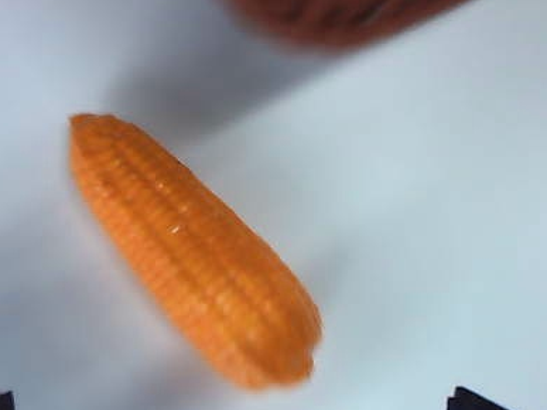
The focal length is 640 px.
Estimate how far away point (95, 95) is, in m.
0.29
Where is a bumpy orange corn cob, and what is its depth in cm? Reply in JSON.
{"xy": [215, 277], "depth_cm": 22.0}
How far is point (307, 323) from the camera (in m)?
0.23
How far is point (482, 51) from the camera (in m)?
0.32
